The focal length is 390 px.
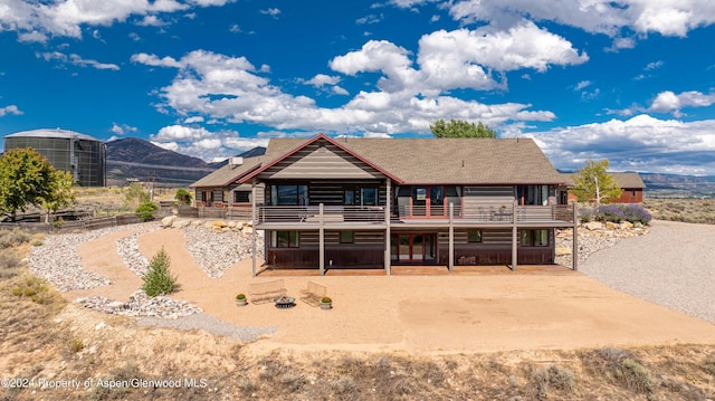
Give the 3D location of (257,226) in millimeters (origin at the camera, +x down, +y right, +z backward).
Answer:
(1415, -5506, -21484)

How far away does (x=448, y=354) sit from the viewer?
1191 centimetres

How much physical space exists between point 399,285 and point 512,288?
5.46m

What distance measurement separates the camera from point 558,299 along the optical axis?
17.2 m

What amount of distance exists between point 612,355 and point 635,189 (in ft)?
197

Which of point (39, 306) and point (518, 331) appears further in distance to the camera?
point (39, 306)

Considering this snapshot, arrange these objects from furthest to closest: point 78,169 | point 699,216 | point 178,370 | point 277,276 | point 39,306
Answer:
point 78,169 > point 699,216 > point 277,276 > point 39,306 > point 178,370

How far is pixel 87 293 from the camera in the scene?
694 inches

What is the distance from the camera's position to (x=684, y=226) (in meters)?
36.9

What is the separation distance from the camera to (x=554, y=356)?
11.8m

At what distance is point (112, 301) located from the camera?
1634cm

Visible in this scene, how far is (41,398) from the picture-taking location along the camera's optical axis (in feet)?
35.2

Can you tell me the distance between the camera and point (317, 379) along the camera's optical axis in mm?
10953

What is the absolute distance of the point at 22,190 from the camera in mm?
31234

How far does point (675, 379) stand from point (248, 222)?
1096 inches

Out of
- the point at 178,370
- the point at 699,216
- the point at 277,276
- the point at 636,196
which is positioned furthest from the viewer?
the point at 636,196

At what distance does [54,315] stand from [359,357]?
1238 cm

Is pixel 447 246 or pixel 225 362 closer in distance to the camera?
pixel 225 362

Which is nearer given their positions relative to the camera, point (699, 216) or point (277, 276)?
point (277, 276)

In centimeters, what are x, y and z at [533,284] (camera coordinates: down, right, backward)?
(424, 890, -1973)

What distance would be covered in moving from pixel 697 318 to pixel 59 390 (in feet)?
70.6

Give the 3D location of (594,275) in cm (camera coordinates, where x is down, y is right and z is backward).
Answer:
(410, 1301, -2138)

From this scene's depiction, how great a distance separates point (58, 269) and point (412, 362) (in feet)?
65.6
